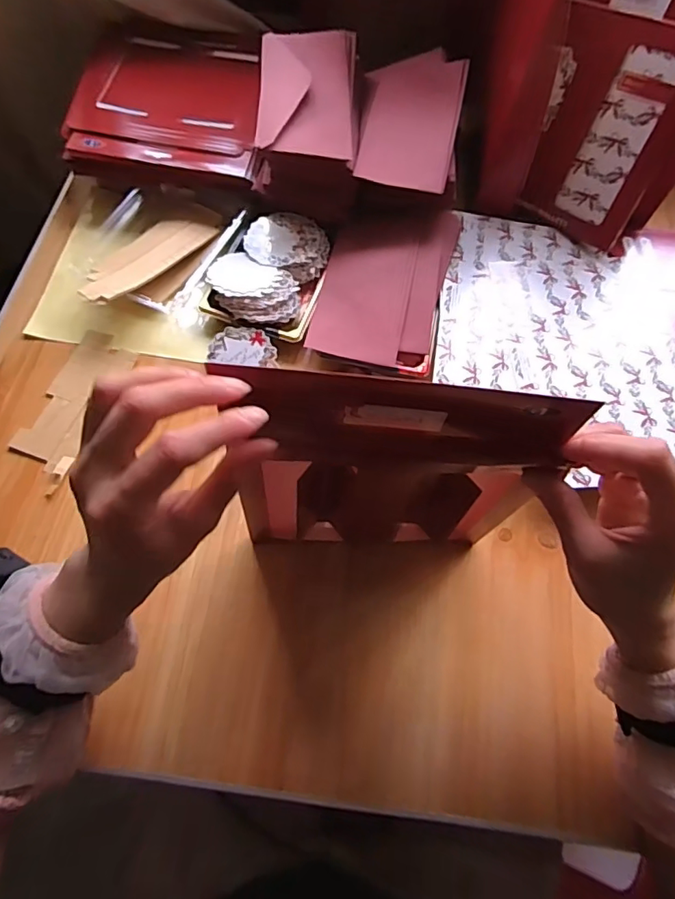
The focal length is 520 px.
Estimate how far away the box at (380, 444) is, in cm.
35.1
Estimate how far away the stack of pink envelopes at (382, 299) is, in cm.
53.6
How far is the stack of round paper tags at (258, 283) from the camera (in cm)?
53.2
